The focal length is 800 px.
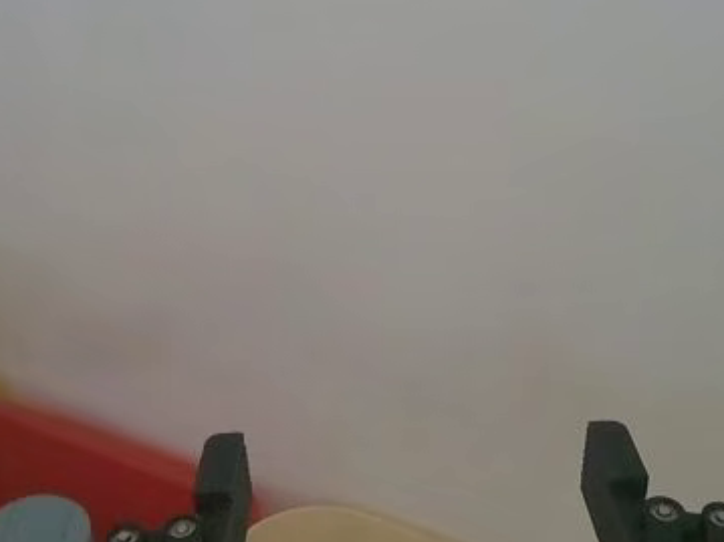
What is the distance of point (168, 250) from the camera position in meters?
0.391

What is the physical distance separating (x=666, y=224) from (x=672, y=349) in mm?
54

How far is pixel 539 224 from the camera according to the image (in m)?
0.310

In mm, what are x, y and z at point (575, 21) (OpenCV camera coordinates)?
(73, -85, 271)

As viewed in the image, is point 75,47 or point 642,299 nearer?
point 642,299

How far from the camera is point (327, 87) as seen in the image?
0.321m

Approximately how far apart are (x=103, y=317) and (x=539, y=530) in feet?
0.822

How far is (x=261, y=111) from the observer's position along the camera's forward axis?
0.338m

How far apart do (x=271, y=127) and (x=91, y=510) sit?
0.248 meters

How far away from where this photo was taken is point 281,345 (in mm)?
390

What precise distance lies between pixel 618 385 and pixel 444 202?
106 millimetres

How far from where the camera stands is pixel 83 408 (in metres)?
0.457

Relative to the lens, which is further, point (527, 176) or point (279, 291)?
point (279, 291)

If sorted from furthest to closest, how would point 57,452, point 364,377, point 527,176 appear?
point 57,452 → point 364,377 → point 527,176

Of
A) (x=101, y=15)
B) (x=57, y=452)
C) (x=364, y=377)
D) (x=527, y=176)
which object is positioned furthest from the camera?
(x=57, y=452)

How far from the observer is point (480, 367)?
1.156 feet

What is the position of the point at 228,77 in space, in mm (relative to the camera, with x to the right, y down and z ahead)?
(-55, -81, 337)

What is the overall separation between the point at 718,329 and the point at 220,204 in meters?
0.219

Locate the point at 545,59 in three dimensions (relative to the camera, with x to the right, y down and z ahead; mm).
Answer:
(65, -75, 281)

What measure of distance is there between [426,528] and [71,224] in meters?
0.238

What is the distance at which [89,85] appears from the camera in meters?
0.368

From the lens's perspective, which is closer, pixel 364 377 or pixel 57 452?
pixel 364 377

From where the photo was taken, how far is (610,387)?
1.082 feet
